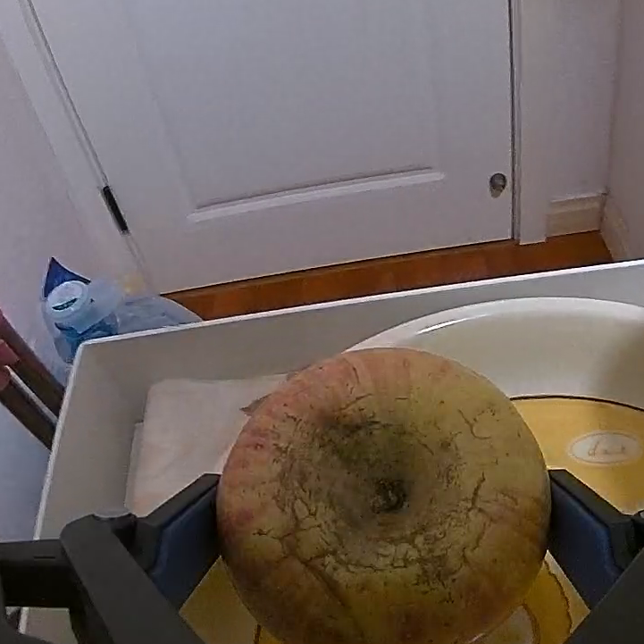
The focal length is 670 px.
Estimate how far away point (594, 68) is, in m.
1.053
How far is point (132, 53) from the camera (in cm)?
94.9
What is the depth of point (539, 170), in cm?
121.5
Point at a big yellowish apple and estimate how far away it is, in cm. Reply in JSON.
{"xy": [382, 497], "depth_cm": 11.9}
